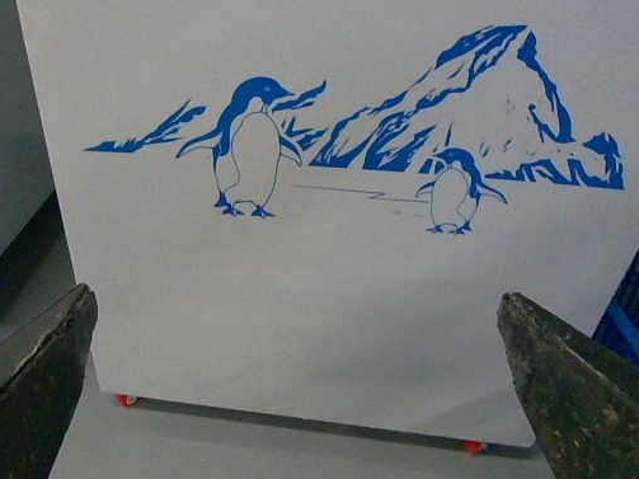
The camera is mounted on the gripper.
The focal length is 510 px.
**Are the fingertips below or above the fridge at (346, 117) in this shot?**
The fingertips appear below the fridge at (346, 117) in the shot.

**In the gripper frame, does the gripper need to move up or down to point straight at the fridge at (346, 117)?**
You'd move down.

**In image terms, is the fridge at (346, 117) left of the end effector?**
no

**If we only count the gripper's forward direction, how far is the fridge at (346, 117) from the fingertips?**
10.6 inches ahead.

